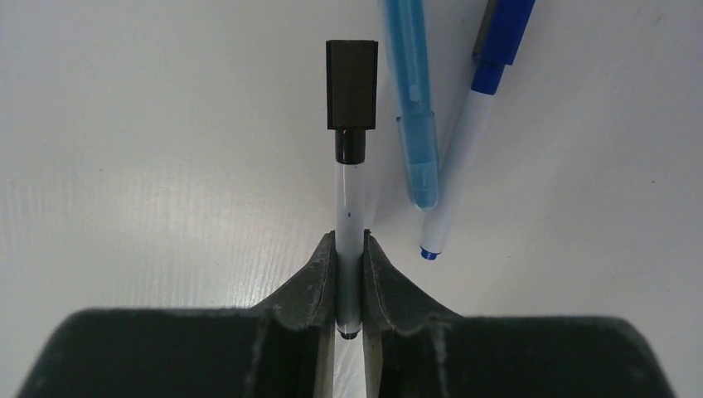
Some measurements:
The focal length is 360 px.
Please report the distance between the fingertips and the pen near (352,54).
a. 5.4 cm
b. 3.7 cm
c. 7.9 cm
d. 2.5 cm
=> c
